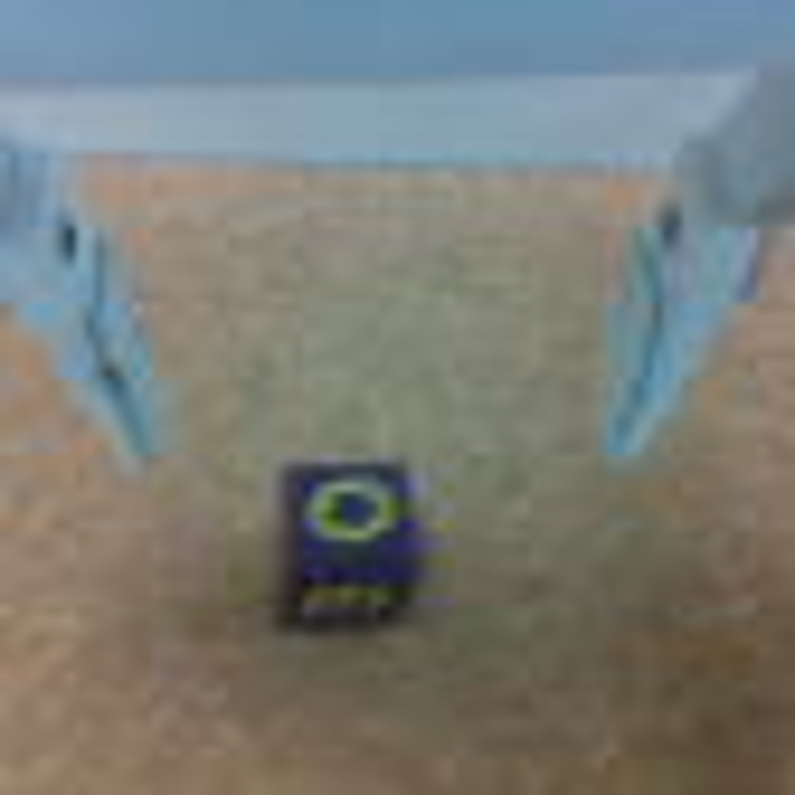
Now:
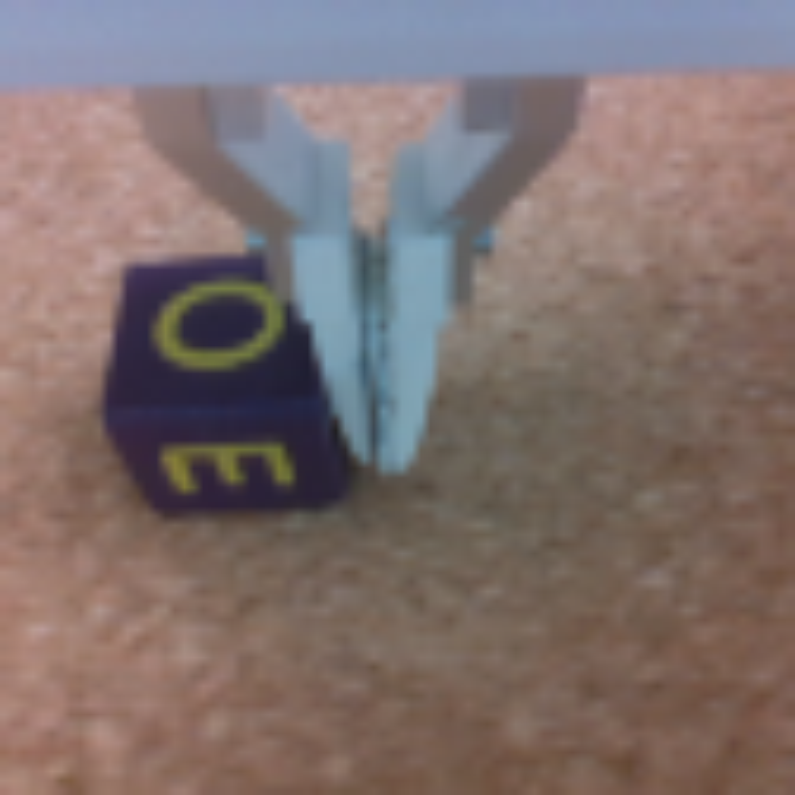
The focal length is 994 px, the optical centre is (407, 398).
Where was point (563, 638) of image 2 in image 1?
[497, 700]
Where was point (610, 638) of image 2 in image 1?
[524, 698]
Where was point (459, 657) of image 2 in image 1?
[437, 717]
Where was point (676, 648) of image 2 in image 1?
[561, 701]
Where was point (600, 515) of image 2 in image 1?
[509, 621]
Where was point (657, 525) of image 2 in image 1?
[542, 625]
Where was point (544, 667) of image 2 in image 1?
[488, 719]
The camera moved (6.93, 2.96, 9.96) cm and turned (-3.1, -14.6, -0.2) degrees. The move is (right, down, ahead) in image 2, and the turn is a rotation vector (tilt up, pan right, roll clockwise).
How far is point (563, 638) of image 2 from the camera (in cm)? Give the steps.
Match in image 1: (497, 700)
Lens distortion: small
Without the rotation = (497, 700) rotated by (3.1, 14.6, 0.2) degrees = (760, 658)
Shift in x = 760 - 563 = 197 px
Pixels from centre = 760 - 407 = 353 px
Depth = (focal length * move right - pixels from centre * move ahead) / shift = (994 * 6.93 - 353 * 9.96) / 197 = (6888.42 - 3515.88) / 197 = 3372.54 / 197 = 17.1 cm
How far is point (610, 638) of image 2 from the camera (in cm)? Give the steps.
Match in image 1: (524, 698)
Lens distortion: small
Without the rotation = (524, 698) rotated by (3.1, 14.6, 0.2) degrees = (790, 658)
Shift in x = 790 - 610 = 180 px
Pixels from centre = 790 - 407 = 383 px
Depth = (focal length * move right - pixels from centre * move ahead) / shift = (994 * 6.93 - 383 * 9.96) / 180 = (6888.42 - 3814.68) / 180 = 3073.74 / 180 = 17.1 cm
